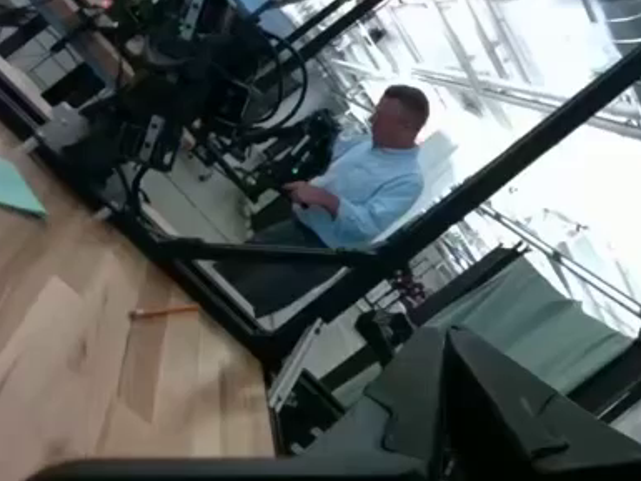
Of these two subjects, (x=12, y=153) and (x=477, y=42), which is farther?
(x=477, y=42)

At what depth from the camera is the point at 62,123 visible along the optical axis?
730mm

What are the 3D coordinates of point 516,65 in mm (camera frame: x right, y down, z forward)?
(1436, -1281, 3811)

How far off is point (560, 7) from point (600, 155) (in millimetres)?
933

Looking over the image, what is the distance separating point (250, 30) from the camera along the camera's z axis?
0.58 metres

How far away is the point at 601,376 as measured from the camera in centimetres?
213.1

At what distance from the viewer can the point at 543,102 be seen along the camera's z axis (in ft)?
12.01

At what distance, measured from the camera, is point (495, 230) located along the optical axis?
3.81 meters

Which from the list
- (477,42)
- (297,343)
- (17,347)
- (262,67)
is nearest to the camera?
(17,347)

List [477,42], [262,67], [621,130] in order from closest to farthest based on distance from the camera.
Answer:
[262,67], [621,130], [477,42]

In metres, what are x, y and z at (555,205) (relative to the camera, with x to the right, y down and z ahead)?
(1.762, -0.267, 3.855)

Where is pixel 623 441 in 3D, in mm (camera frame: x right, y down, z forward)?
(35, 23, 57)

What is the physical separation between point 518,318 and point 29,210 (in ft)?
8.83

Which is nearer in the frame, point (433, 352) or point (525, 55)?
point (433, 352)

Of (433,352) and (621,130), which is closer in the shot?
(433,352)

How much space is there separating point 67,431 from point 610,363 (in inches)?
90.12

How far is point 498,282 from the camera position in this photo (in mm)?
2974

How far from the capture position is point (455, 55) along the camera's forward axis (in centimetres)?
415.9

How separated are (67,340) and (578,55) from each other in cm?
350.2

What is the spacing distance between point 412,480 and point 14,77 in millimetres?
856

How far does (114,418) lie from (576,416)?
0.45 m

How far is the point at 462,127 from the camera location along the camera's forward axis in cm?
412.0

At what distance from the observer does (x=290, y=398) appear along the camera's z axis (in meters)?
0.85
